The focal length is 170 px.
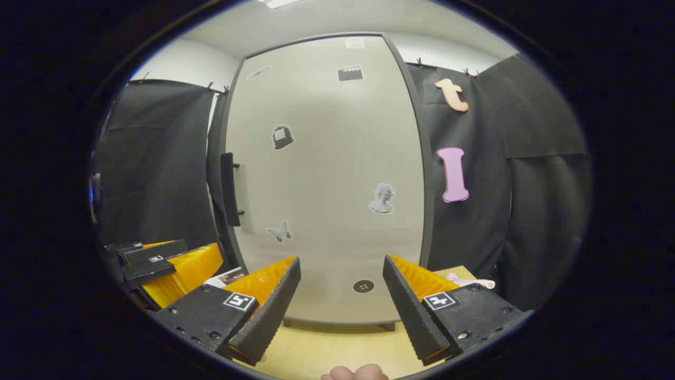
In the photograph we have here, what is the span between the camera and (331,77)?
0.745 feet

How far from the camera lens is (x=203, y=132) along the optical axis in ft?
2.12

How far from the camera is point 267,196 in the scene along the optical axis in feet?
0.89

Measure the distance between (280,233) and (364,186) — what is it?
169 mm

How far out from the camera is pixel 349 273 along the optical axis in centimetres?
26.1

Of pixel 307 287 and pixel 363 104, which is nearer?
pixel 363 104

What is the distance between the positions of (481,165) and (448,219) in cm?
35.8

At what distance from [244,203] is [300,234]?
0.417 feet

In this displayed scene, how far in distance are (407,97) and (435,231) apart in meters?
0.65

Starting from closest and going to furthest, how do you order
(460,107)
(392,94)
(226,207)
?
1. (392,94)
2. (226,207)
3. (460,107)

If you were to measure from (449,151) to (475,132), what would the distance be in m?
0.25

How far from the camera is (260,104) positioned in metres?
0.26

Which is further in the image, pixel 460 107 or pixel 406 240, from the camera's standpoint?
pixel 460 107

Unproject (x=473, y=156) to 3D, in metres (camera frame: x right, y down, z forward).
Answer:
(0.648, -0.205, 0.604)

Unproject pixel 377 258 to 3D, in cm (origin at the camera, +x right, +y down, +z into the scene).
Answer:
(6.2, 11.8, 25.0)

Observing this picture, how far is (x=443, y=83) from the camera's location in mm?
590

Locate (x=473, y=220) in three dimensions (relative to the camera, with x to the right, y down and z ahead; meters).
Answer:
(0.647, 0.143, 0.614)

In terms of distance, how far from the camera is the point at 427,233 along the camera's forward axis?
0.757 ft

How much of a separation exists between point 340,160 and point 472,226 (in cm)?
77.6

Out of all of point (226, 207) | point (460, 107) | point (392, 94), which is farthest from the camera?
point (460, 107)

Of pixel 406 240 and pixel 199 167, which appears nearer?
pixel 406 240

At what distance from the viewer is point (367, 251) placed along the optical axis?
0.824 feet

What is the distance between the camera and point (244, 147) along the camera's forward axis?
269 millimetres
